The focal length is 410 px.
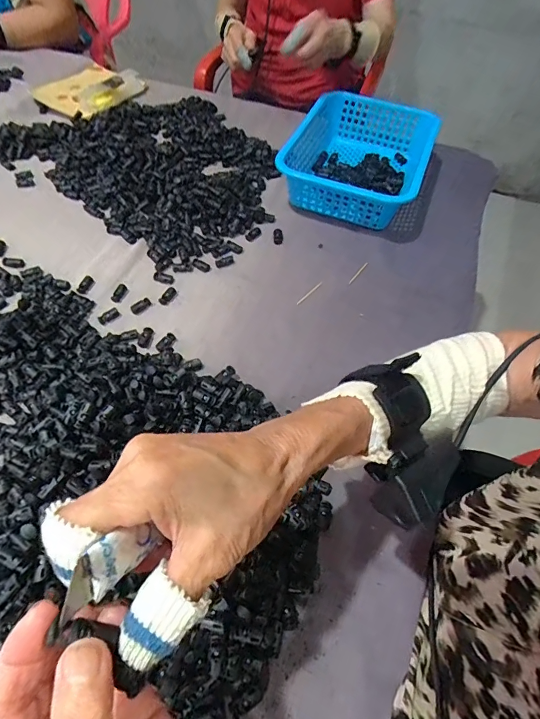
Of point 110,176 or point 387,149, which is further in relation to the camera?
point 387,149

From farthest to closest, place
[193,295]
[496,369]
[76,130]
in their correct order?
[76,130] > [193,295] > [496,369]

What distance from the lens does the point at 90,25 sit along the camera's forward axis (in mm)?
1097

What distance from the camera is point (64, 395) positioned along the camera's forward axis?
0.440 m

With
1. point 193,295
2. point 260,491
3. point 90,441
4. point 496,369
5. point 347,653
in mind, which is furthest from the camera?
point 193,295

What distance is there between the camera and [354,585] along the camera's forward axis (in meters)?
0.373

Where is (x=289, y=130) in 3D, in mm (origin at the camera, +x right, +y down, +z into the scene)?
(44, -526, 929)

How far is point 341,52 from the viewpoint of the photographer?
0.779m

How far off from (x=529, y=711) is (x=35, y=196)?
858 millimetres

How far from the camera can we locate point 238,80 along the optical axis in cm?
103.5

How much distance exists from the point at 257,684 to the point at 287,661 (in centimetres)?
3.1

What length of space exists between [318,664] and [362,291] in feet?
1.435

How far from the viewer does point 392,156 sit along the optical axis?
790 millimetres

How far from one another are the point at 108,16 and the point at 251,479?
161.7cm

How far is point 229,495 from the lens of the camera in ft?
0.586

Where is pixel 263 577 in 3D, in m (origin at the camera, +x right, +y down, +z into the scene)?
(-0.006, 0.187, 0.346)

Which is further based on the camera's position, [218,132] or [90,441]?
[218,132]

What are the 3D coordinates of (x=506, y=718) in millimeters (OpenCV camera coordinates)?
(156, 236, 266)

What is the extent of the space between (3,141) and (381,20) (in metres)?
0.733

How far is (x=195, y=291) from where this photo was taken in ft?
1.874

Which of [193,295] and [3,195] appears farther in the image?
[3,195]

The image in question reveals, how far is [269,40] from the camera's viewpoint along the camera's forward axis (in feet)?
3.138

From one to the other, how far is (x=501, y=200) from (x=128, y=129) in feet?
4.779
